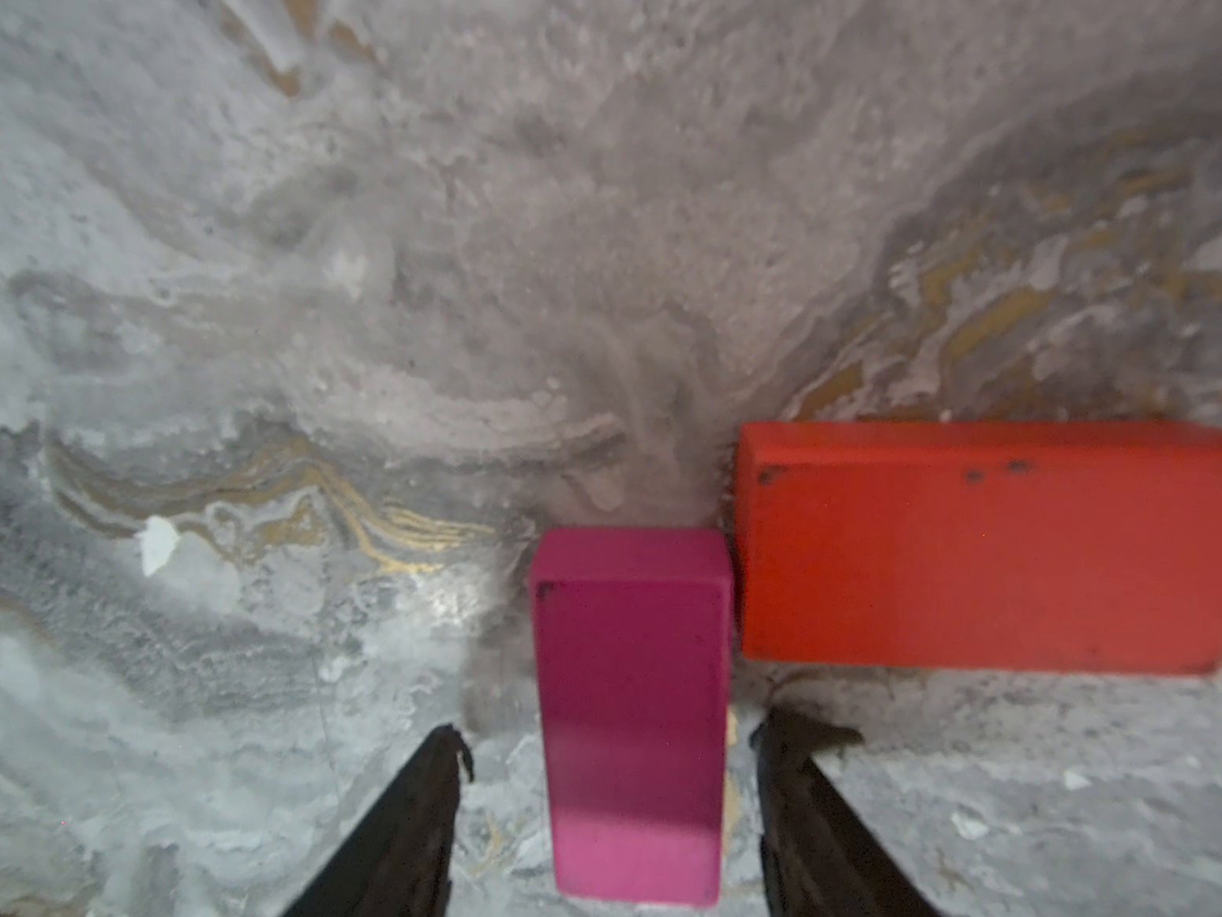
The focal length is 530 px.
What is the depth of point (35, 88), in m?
0.07
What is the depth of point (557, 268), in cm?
7.5
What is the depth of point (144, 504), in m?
0.09
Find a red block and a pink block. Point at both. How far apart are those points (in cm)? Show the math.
Red block: pixel (971, 546), depth ≈ 6.5 cm
Pink block: pixel (629, 588), depth ≈ 7.2 cm
Gap in the image plane ≈ 4.2 cm
Depth gap = 7.2 − 6.5 = 0.7 cm
Distance = √(gap in the image plane² + depth gap²) = √(4.2² + 0.7²) = 4.3 cm
